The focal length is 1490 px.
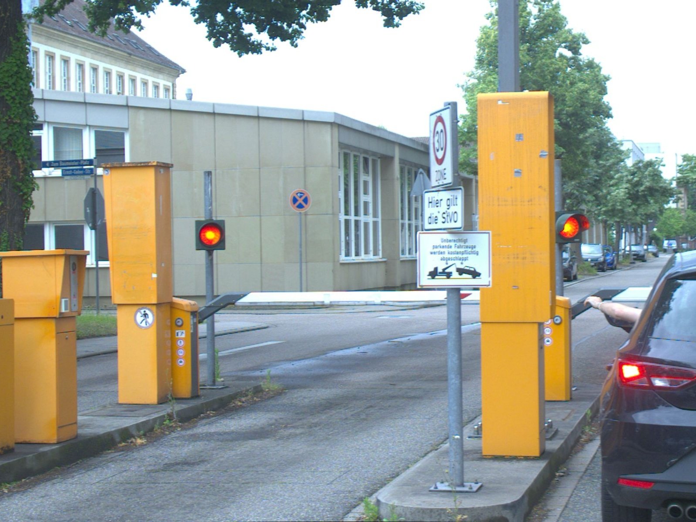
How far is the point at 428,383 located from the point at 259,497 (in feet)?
22.2

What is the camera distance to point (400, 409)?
13248 millimetres

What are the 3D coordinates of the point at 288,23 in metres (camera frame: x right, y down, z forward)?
(-1.07, -4.21, 26.51)

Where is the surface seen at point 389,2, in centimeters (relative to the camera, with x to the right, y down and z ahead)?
(74, -450, 2613)

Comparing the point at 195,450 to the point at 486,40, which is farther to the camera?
the point at 486,40

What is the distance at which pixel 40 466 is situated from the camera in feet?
31.6

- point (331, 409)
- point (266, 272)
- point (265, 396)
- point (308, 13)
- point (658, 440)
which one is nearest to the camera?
point (658, 440)

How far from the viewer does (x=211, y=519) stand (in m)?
8.07

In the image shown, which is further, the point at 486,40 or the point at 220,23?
the point at 486,40

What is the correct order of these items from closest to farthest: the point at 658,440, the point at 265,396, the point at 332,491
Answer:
the point at 658,440
the point at 332,491
the point at 265,396

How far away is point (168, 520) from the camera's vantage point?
8163 millimetres

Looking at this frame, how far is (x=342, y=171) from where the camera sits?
3893 cm

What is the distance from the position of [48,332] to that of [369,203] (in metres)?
33.9

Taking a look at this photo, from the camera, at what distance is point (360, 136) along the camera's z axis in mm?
40419

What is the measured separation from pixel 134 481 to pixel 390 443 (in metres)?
2.27

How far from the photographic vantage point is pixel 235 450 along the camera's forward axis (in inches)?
427

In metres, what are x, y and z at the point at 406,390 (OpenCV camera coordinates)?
(0.59, 1.29, 14.92)

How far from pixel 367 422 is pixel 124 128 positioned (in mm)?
29200

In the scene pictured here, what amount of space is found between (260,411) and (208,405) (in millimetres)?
633

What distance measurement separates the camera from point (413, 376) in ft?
54.2

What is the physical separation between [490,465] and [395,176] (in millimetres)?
37678

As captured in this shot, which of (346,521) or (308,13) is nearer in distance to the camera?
(346,521)

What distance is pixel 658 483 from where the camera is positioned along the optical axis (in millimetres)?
6571
